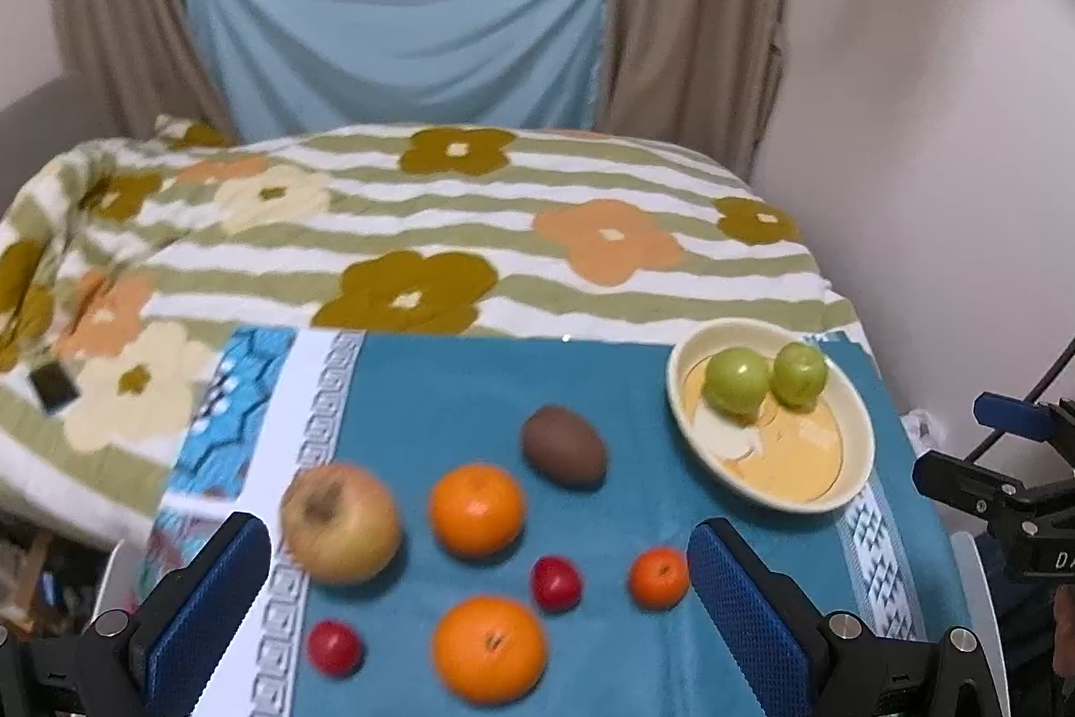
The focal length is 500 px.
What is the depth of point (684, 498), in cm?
33.0
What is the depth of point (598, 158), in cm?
109.2
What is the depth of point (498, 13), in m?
1.201
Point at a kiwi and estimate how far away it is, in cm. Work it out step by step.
Pixel: (564, 445)
Edge pixels: (524, 422), (605, 474)
Size in pixels = √((605 − 524)² + (474 − 422)²) = 96 px
True size ≈ 6.6 cm
Distance from the camera = focal length × true size ÷ size in pixels = 500 × 6.6 ÷ 96 = 34.4 cm
